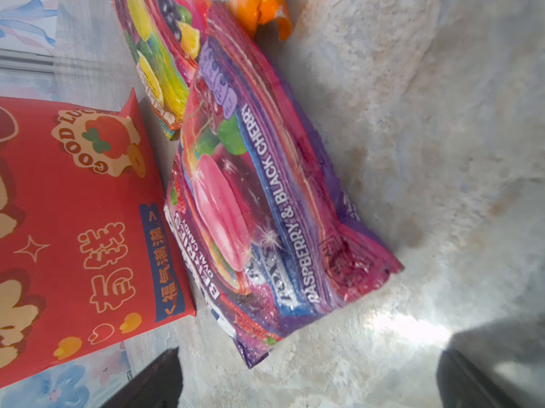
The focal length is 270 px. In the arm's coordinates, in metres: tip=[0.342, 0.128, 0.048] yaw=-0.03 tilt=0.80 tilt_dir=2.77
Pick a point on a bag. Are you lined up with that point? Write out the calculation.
Bag: pixel (61, 274)
Spot straight below the gripper: (365, 317)
Gap right in the picture ≈ -0.172 m
Gap up in the picture ≈ -0.007 m, ignoring height (the point only appears above the landing spot because of the viewpoint)
Picture right, in the arm's axes = (cos(yaw), sin(yaw)) = (cos(-0.03), sin(-0.03)) = (1.000, -0.030)
Picture up, in the arm's axes = (-sin(yaw), cos(yaw)) = (0.030, 1.000)
Move = gap right · picture right + gap up · picture up = -0.172 · (1.000, -0.030) + (-0.007) · (0.030, 1.000) = (-0.172, -0.002) m
New position = tip + move = (0.342, 0.128) + (-0.172, -0.002) = (0.170, 0.126) m
Length of the move = √((-0.172)² + (-0.002)²) = 0.172 m
Lined up (within 0.02 m)? 0.172 ≥ 0.02, so no
